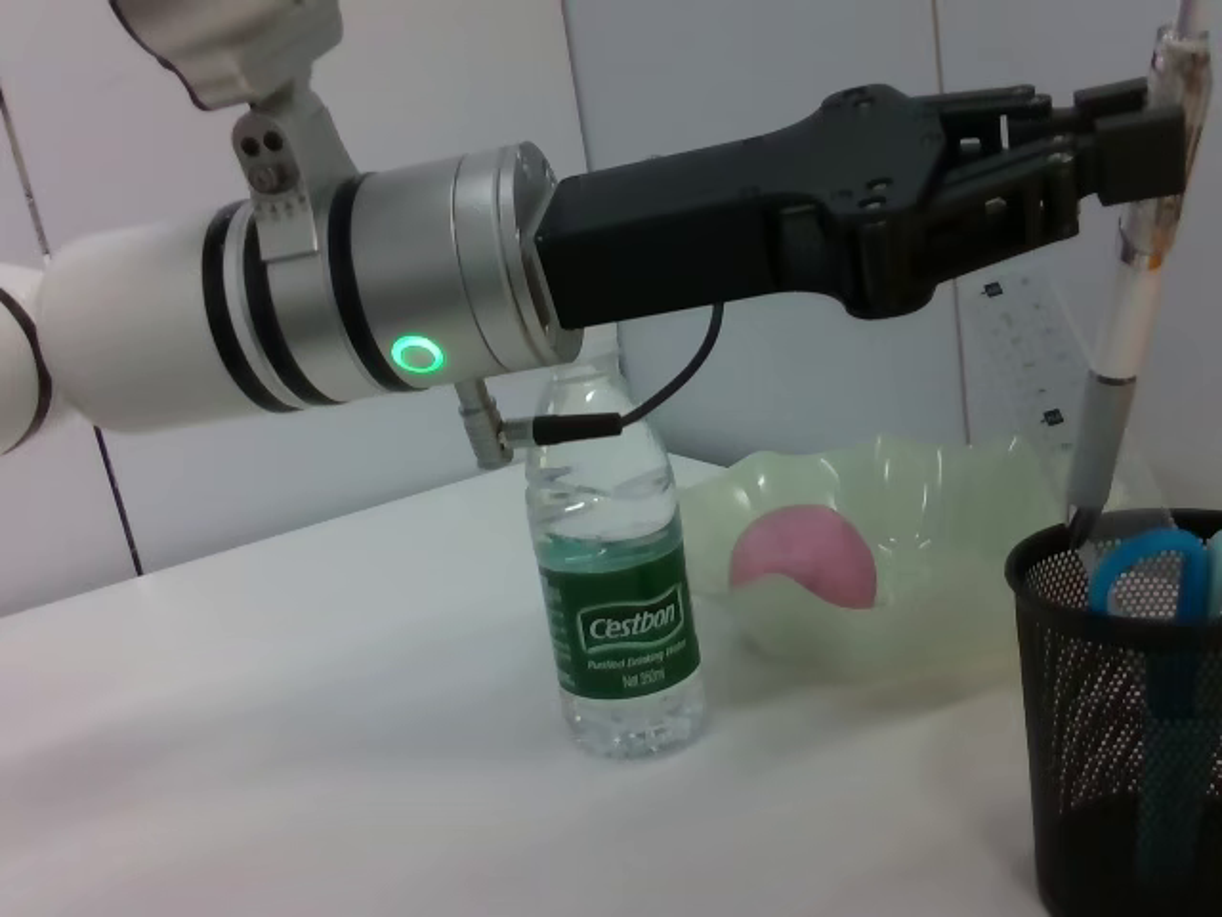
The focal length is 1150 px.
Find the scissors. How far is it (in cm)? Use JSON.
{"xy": [1152, 574], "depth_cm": 30.1}
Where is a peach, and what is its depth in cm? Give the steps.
Position in the image: (808, 554)
Opposite edges: (739, 537), (872, 564)
Size in pixels = √((872 − 739)² + (564 − 537)²) = 136 px
Physical size ≈ 6.1 cm
Depth = focal length × physical size ÷ size in pixels = 1150 × 6.1 ÷ 136 = 51.6 cm
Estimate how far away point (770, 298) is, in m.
0.771
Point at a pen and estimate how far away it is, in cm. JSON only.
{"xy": [1127, 287], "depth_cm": 31.4}
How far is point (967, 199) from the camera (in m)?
0.278
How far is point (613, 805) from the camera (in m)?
0.436
